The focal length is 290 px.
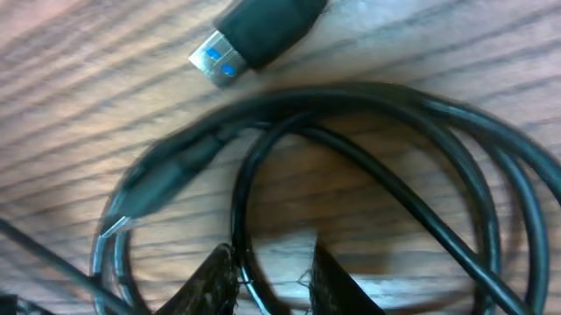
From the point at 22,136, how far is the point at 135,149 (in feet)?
0.165

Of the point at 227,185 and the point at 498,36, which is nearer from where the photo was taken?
the point at 498,36

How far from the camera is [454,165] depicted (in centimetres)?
8.2

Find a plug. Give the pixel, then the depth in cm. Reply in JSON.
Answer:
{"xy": [254, 35], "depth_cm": 7.7}

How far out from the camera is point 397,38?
0.079 meters

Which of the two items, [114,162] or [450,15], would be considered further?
[114,162]

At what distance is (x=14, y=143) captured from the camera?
0.113m

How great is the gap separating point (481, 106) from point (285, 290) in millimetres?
87

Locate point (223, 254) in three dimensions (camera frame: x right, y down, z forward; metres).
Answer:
(-0.016, 0.029, 0.084)

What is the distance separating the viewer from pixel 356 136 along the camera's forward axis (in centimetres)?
8.7

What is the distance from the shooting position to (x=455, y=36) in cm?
7.6

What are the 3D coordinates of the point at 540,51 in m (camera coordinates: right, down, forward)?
(0.068, -0.027, 0.073)

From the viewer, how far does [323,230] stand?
9.6 centimetres

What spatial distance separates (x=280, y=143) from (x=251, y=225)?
0.104 feet

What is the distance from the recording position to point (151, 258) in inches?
4.44

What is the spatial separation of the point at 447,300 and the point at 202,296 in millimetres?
81

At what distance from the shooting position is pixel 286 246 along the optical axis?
0.100 m
